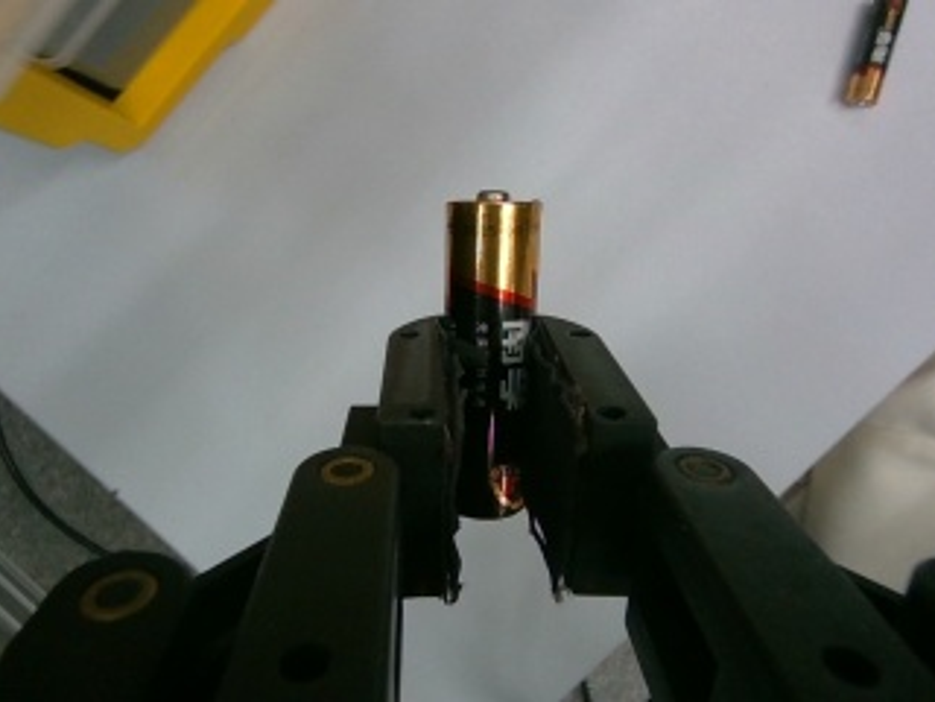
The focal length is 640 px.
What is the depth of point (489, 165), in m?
0.312
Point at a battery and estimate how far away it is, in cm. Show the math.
Position in the image: (492, 223)
Opposite edges: (493, 191), (493, 516)
Apparent span = 516 - 191 = 325 px
True span ≈ 4.5 cm
Distance from the camera = focal length * true span / apparent span = 640 * 4.5 / 325 = 8.9 cm
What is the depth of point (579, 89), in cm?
30.7
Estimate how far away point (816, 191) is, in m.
0.316
